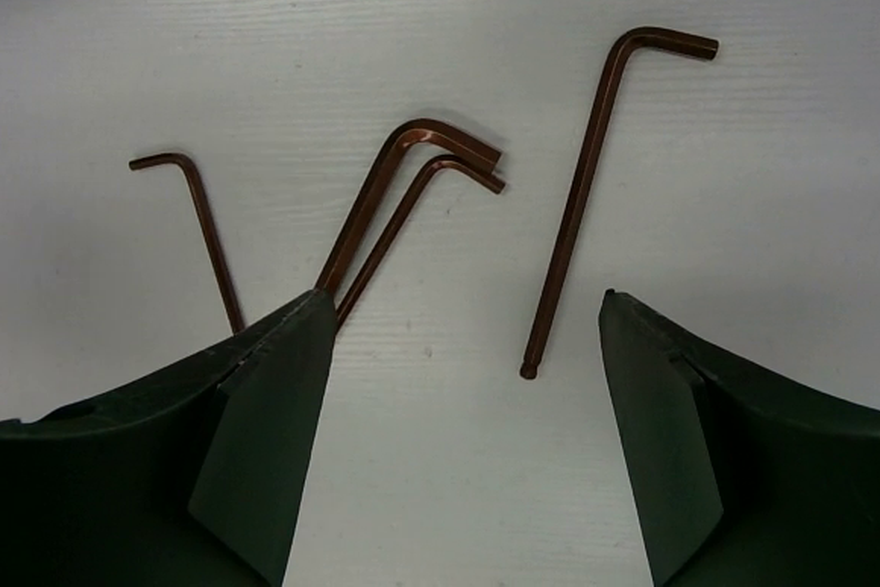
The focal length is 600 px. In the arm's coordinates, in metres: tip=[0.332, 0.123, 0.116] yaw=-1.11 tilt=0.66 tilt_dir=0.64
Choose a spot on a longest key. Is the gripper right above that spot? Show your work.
Longest key: pixel (578, 191)
Going straight down, the gripper lands at: (504, 215)
Error right in the picture ≈ 0.030 m
Error up in the picture ≈ 0.012 m
Picture right, in the arm's axes = (cos(yaw), sin(yaw)) = (cos(-1.11), sin(-1.11)) = (0.445, -0.896)
Picture up, in the arm's axes = (-sin(yaw), cos(yaw)) = (0.896, 0.445)
Move = error right · picture right + error up · picture up = 0.030 · (0.445, -0.896) + 0.012 · (0.896, 0.445) = (0.024, -0.022) m
New position = tip + move = (0.332, 0.123) + (0.024, -0.022) = (0.356, 0.101) m
Length of the move = √(0.024² + (-0.022)²) = 0.033 m
Lined up (within 0.02 m)? 0.033 ≥ 0.02, so no
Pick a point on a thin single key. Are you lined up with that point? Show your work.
Thin single key: pixel (208, 238)
Going straight down, the gripper lands at: (504, 215)
Error right in the picture ≈ -0.139 m
Error up in the picture ≈ -0.014 m
Picture right, in the arm's axes = (cos(yaw), sin(yaw)) = (cos(-1.11), sin(-1.11)) = (0.445, -0.896)
Picture up, in the arm's axes = (-sin(yaw), cos(yaw)) = (0.896, 0.445)
Move = error right · picture right + error up · picture up = -0.139 · (0.445, -0.896) + (-0.014) · (0.896, 0.445) = (-0.074, 0.118) m
New position = tip + move = (0.332, 0.123) + (-0.074, 0.118) = (0.258, 0.241) m
Length of the move = √((-0.074)² + 0.118²) = 0.139 m
Lined up (within 0.02 m)? 0.139 ≥ 0.02, so no
